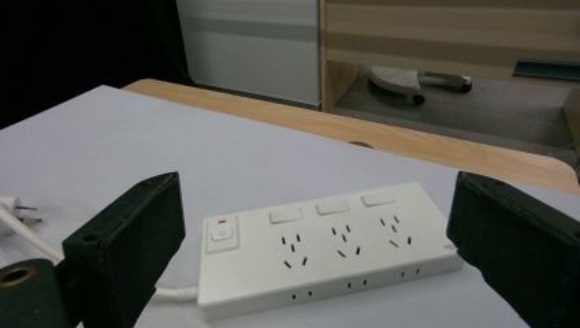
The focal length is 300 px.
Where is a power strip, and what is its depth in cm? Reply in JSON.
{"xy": [315, 249], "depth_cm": 24.2}
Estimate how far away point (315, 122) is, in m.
0.488
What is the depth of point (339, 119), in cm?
49.0
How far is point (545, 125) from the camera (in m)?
1.497
